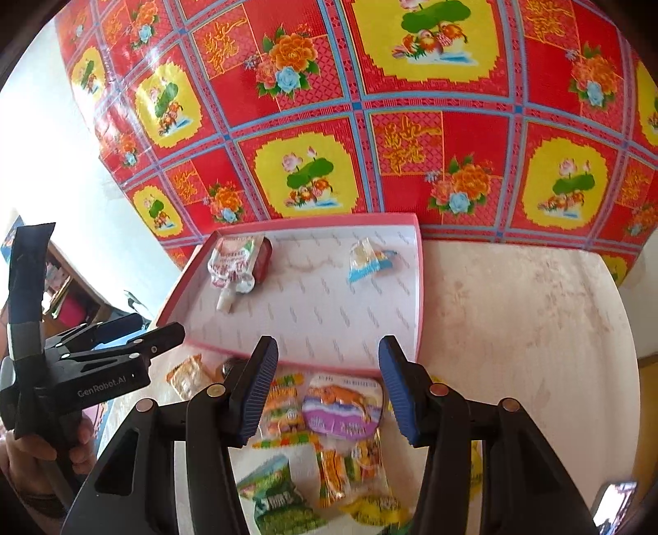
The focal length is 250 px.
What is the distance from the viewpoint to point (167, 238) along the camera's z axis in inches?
15.98

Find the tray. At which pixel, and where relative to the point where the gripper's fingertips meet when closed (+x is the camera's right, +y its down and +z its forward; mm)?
(420,288), offset (76, -25, 77)

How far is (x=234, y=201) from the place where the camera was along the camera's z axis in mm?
308

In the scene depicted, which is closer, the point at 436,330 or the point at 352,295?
the point at 436,330

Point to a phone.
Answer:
(613, 502)

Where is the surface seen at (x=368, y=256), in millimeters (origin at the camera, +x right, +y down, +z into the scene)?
(35, -17, 226)

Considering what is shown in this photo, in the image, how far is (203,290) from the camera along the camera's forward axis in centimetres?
30.4

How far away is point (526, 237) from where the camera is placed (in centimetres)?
22.7

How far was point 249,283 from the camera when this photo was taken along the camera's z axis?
10.68 inches

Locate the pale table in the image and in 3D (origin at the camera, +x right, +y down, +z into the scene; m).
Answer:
(514, 329), at (0.163, 0.048, 0.175)

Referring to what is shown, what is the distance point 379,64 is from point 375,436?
0.915 ft

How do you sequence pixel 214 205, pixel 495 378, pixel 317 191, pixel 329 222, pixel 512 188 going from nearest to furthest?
pixel 495 378
pixel 512 188
pixel 317 191
pixel 329 222
pixel 214 205

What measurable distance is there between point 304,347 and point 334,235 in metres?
0.143

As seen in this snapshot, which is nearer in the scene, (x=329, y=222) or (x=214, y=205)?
(x=329, y=222)

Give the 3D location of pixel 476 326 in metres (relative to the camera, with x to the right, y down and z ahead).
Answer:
(0.128, 0.045, 0.190)

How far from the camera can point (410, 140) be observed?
19.8 cm

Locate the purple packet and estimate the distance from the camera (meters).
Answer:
(344, 405), 0.162 meters

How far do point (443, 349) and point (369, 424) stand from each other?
0.086m

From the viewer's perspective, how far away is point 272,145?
9.24 inches

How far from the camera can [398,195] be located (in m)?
0.247

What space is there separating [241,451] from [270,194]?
0.894 feet
